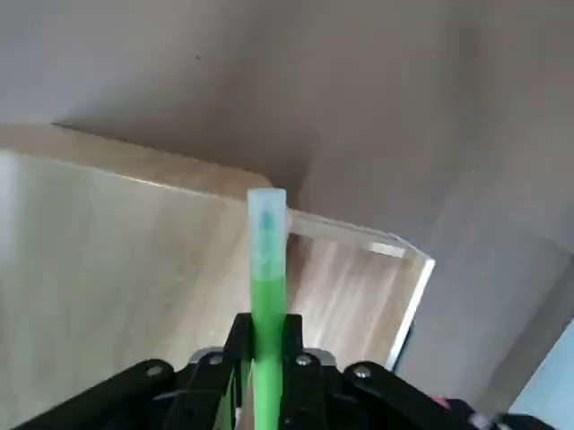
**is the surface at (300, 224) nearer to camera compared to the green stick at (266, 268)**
no

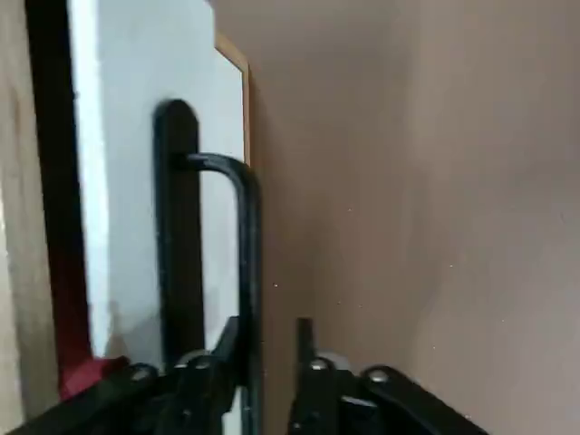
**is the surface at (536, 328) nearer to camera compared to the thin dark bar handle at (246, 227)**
no

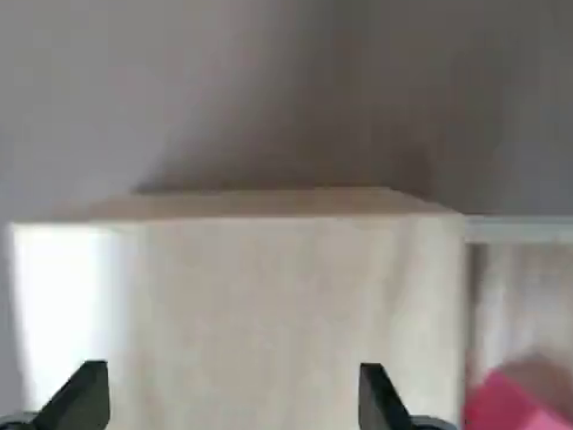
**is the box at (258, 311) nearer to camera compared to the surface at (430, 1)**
yes

